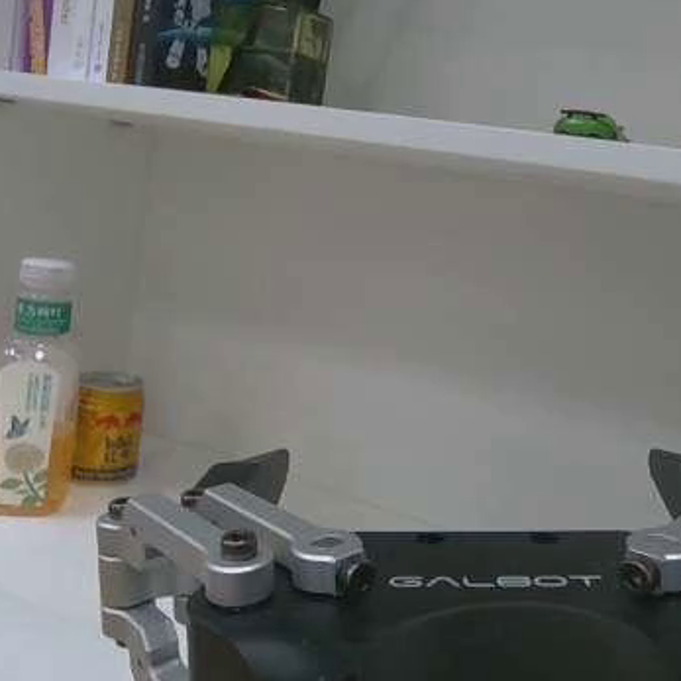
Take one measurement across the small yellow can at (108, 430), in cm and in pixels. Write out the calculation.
True span ≈ 9.4 cm
Endpoints: (105, 479), (112, 374)
Span in pixels = √((112 − 105)² + (479 − 374)²) = 105 px
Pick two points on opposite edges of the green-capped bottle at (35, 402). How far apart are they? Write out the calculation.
True span ≈ 20.5 cm
Endpoints: (23, 515), (51, 258)
Span in pixels = √((51 − 23)² + (515 − 258)²) = 259 px
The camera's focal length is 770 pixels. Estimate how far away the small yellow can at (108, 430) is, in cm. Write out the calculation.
Depth = focal length × true span / span in pixels = 770 × 9.4 / 105 = 68.9 cm
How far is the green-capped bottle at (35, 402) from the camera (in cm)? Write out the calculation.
Depth = focal length × true span / span in pixels = 770 × 20.5 / 259 = 60.9 cm
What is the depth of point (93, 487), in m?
0.681
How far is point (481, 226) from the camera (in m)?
0.689
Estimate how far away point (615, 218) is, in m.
0.646
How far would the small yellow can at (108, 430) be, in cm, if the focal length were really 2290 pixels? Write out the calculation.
Depth = focal length × true span / span in pixels = 2290 × 9.4 / 105 = 205.0 cm
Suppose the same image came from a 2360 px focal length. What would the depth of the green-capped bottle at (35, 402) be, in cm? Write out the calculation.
Depth = focal length × true span / span in pixels = 2360 × 20.5 / 259 = 186.8 cm
